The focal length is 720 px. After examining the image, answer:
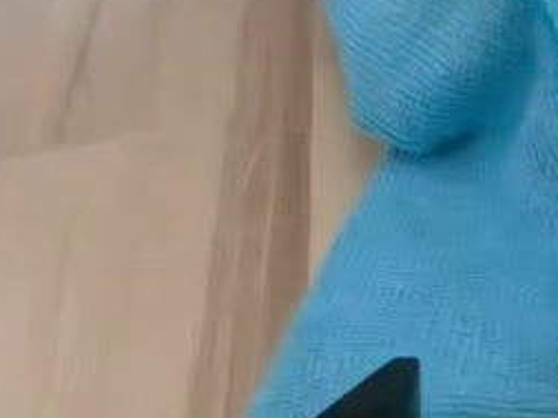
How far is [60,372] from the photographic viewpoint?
0.18 m

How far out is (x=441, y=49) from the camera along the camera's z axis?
0.17 meters

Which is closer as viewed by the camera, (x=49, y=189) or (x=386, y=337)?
(x=386, y=337)

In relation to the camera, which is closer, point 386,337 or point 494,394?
point 494,394

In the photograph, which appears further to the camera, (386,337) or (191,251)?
(191,251)

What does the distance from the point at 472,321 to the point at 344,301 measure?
0.03 m

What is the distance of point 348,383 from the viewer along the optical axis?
141 millimetres

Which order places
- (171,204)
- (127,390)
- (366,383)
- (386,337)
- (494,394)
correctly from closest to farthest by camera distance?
(366,383)
(494,394)
(386,337)
(127,390)
(171,204)

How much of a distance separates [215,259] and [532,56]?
0.09m

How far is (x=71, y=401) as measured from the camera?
172mm

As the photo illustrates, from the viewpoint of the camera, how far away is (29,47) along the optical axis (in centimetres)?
25.5

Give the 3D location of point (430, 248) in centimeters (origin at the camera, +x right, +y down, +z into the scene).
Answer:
(3.4, 0.9, 15.7)

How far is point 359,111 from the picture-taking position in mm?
181

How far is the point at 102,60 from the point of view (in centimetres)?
24.1

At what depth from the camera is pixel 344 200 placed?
18.1 centimetres

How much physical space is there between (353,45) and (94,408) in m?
0.10

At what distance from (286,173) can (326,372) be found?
0.206ft

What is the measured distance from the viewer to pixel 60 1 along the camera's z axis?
26.6 centimetres

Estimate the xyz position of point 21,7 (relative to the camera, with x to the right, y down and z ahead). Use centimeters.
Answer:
(-8.2, -6.6, 26.9)

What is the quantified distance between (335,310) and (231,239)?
39 mm

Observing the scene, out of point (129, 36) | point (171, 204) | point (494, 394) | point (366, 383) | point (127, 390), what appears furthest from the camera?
point (129, 36)

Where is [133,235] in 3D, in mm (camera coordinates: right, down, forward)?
(-35, 7, 195)

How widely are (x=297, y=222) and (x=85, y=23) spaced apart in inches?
4.55
